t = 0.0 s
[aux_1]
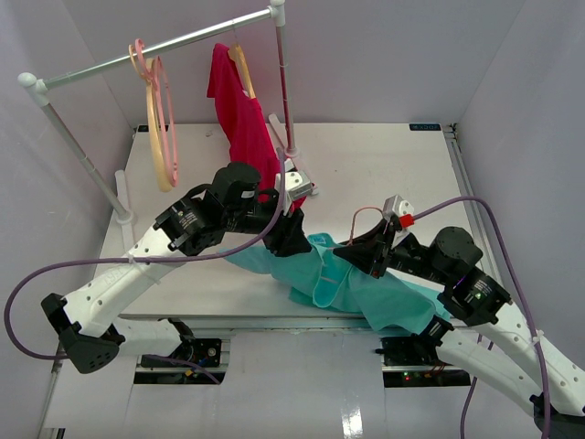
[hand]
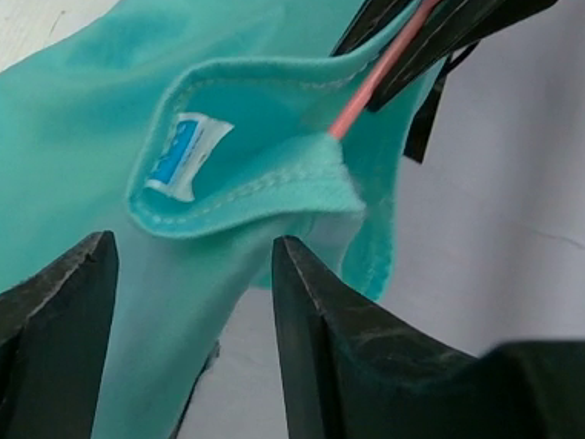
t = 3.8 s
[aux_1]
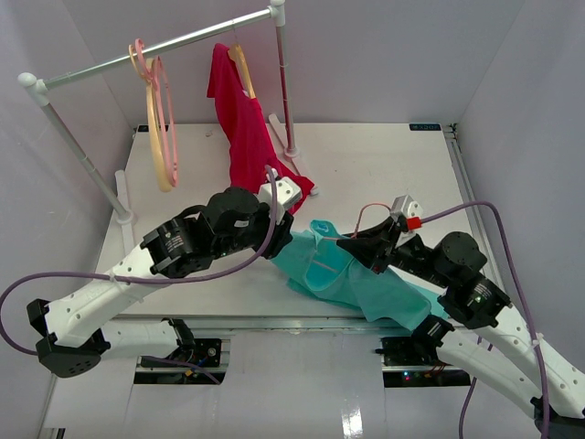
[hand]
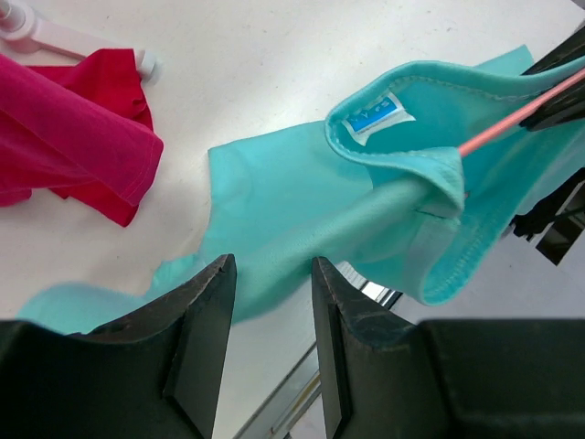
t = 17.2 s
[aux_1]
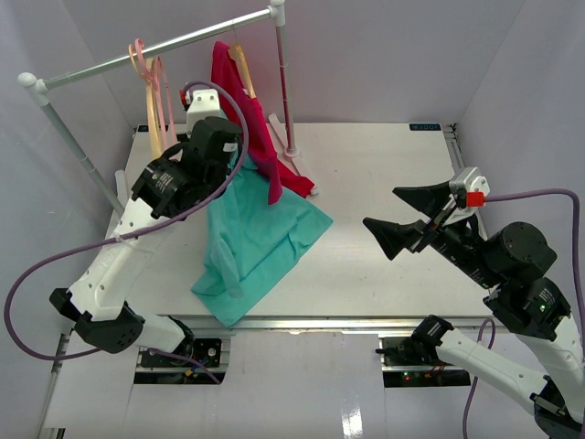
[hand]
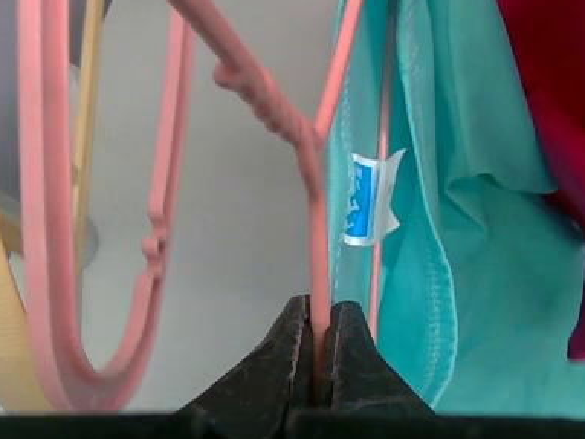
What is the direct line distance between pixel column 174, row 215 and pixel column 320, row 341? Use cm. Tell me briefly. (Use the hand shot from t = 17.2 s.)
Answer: Looks like 48.6 cm.
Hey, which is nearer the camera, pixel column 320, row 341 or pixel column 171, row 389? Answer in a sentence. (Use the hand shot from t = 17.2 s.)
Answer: I'd say pixel column 320, row 341.
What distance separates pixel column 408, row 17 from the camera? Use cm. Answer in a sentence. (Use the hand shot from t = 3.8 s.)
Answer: Pixel column 408, row 17 sits about 48.4 cm away.
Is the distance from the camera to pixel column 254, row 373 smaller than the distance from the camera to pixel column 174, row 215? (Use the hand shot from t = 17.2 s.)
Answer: Yes.
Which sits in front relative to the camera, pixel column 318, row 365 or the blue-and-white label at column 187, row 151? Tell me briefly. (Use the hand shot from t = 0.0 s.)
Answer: Pixel column 318, row 365, it seems.
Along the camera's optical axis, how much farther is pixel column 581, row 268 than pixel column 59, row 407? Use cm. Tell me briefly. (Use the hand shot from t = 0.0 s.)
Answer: Around 51.6 cm deeper.
